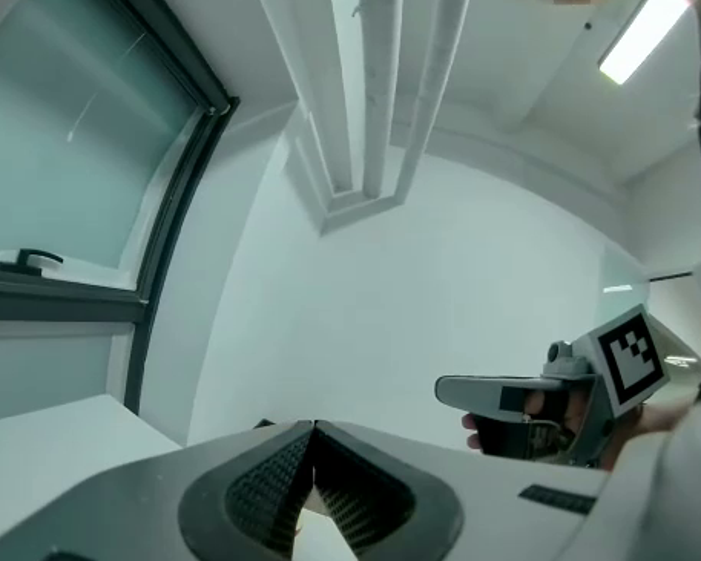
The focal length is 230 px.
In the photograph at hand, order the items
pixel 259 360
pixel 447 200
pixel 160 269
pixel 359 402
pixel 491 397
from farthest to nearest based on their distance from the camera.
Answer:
pixel 447 200 → pixel 359 402 → pixel 259 360 → pixel 160 269 → pixel 491 397

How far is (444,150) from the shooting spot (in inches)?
72.99

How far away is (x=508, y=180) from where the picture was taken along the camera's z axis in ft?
5.878

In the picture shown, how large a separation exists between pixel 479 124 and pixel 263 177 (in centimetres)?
226.0

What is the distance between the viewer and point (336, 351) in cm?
157.9

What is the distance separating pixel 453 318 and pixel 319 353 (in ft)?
3.202

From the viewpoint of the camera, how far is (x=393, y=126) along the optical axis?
1933 mm

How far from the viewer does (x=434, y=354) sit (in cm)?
155.8

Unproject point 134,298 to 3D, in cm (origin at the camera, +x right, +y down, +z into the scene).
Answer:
(-69.9, 4.2, 55.7)

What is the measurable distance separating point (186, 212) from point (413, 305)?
144.0cm

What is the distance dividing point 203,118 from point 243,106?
0.171 metres

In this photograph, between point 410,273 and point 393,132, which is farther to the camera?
point 393,132

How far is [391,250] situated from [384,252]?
0.056 metres

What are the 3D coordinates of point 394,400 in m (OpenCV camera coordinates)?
(0.336, 0.840, 1.517)

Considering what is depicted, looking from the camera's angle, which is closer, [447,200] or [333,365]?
[333,365]

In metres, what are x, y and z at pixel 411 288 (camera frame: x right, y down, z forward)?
(0.432, 0.056, 1.635)

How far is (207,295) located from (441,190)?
1.781 metres

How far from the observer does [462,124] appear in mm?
1925

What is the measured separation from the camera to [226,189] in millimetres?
696

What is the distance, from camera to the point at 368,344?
62.31 inches

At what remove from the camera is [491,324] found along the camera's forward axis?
1579 mm

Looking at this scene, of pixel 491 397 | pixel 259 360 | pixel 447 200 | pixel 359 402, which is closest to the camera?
pixel 491 397
